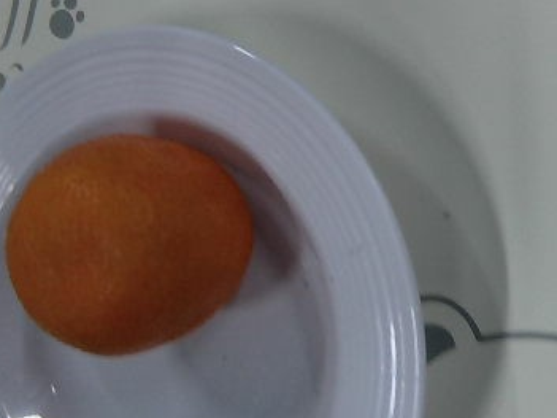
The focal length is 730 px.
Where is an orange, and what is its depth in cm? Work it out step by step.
Position in the image: (132, 231)
Endpoints: (11, 280), (246, 202)
Size in pixels = sqrt((246 - 11)^2 + (280 - 202)^2) = 248 px
Real size: about 7.6 cm
Depth = focal length * real size / size in pixels = 730 * 7.6 / 248 = 22.4 cm
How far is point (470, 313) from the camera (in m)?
0.24
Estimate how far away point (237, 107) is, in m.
0.24
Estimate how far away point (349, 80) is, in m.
0.26
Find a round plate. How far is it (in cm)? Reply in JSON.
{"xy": [297, 383], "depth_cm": 26.1}
